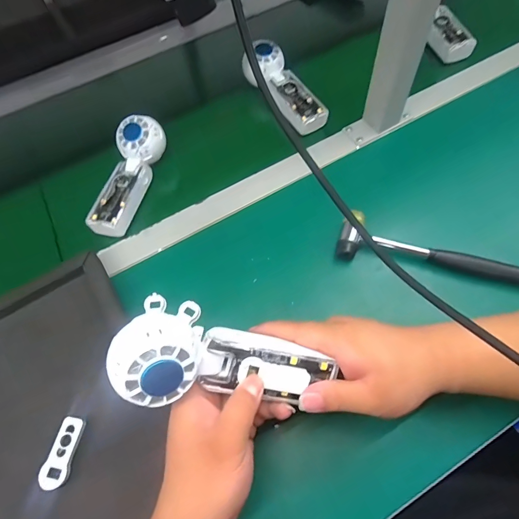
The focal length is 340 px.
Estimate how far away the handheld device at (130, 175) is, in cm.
46.4
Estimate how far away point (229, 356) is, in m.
0.243
